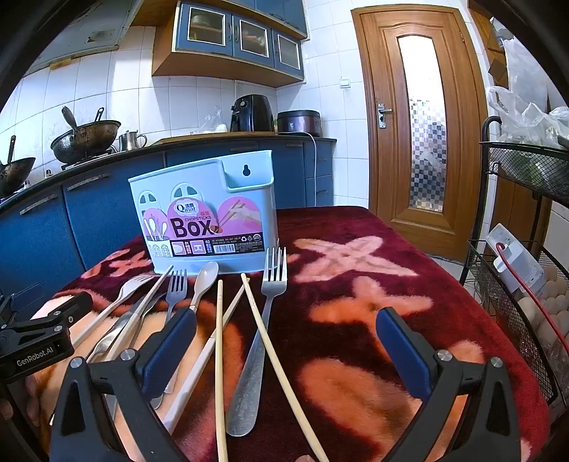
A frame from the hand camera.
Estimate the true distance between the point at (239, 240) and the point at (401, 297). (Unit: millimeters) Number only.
182
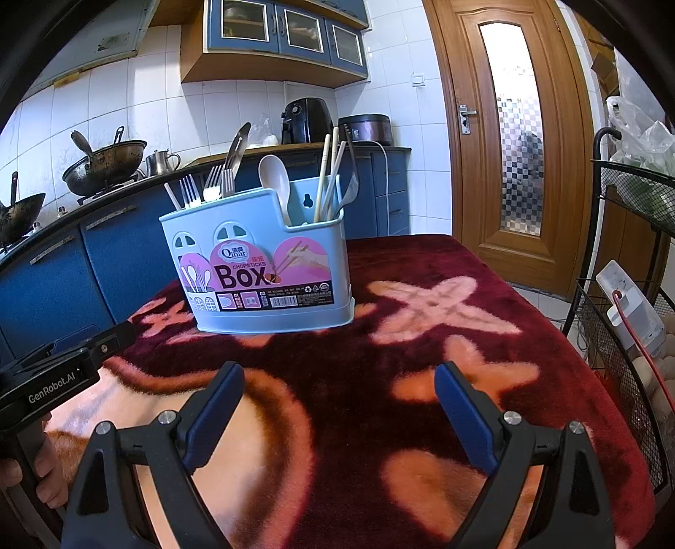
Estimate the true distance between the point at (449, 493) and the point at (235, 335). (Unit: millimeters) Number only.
233
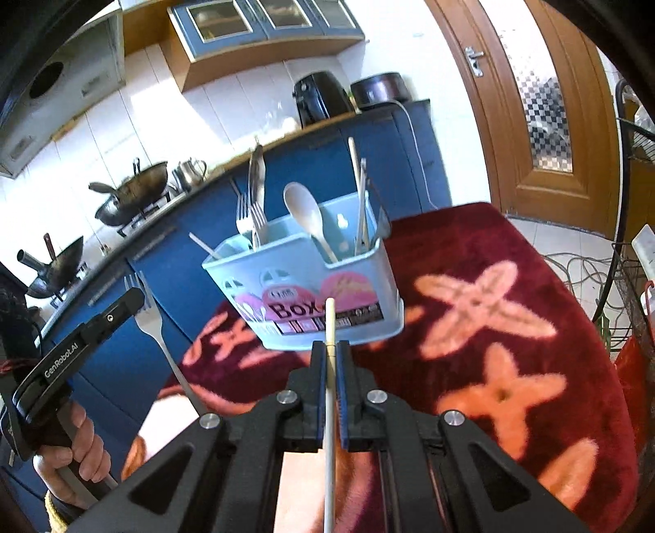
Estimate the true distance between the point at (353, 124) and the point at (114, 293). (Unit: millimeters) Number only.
1020
